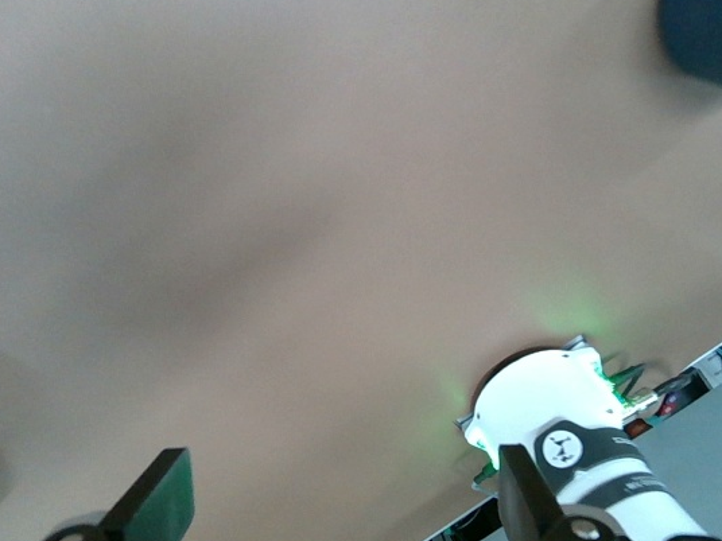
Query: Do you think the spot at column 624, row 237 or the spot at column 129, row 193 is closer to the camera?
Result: The spot at column 129, row 193.
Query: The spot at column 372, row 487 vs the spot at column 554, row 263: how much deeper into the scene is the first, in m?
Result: 0.142 m.
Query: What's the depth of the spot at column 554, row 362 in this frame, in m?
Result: 0.583 m.
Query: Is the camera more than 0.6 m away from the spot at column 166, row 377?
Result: No.
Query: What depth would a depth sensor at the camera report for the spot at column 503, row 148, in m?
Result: 0.435 m.
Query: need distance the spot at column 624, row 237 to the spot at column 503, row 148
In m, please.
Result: 0.194 m.
